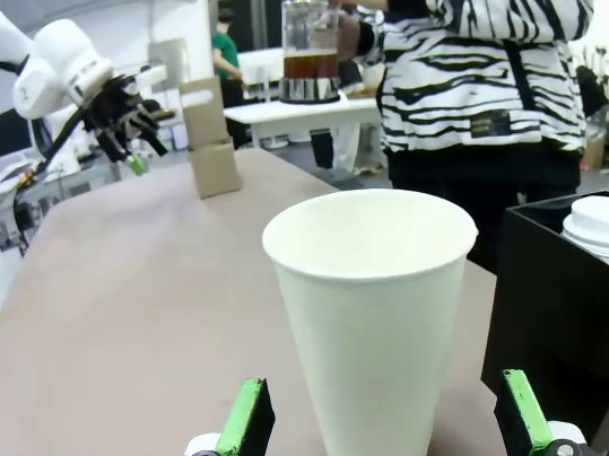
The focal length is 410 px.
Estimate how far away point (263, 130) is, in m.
1.759
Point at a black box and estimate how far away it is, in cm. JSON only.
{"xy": [600, 341], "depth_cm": 19.0}
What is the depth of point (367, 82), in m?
3.254
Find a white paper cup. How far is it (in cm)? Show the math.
Location: (368, 260)
Endpoints: (355, 190), (430, 434)
Apparent size = √((430 − 355)² + (434 − 190)²) = 255 px
Actual size ≈ 13.5 cm
Distance from the camera = focal length × actual size ÷ apparent size = 410 × 13.5 ÷ 255 = 21.7 cm
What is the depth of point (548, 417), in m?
0.244
